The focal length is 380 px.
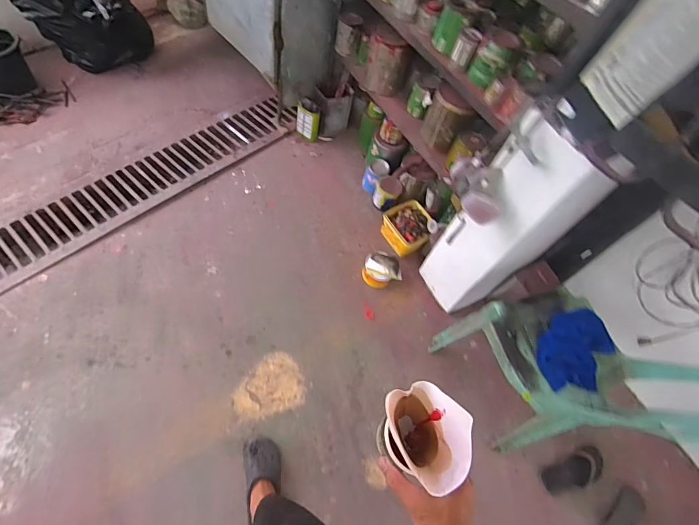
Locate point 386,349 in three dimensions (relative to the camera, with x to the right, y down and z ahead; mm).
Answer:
(145, 341, 1491)

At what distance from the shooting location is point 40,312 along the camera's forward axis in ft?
4.420

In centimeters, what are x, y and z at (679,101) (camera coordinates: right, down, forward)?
(86.8, -42.3, 100.2)

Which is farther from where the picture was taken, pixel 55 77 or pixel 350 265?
pixel 55 77

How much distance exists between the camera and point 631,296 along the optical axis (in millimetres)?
1397

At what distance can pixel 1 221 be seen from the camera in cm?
150.2

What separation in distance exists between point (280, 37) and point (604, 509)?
7.387 ft

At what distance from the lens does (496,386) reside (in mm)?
1491

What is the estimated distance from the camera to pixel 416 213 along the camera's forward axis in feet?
5.647

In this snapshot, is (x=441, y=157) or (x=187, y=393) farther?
(x=441, y=157)

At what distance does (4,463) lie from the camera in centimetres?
113.3

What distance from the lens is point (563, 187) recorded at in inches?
38.62

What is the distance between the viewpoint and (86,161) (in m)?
1.737

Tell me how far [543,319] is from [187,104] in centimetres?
198.9

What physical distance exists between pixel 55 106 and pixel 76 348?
1378 mm

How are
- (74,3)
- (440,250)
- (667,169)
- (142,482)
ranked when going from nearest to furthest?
(667,169)
(142,482)
(440,250)
(74,3)

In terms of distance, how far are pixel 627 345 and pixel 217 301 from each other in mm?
1569

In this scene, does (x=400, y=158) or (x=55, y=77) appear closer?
(x=400, y=158)

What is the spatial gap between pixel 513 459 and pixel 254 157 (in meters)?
1.705

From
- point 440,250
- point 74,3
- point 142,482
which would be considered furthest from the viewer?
point 74,3

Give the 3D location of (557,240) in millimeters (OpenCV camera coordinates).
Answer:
(824, -89, 1514)

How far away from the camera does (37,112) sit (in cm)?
189.2

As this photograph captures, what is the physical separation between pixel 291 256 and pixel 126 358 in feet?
2.334
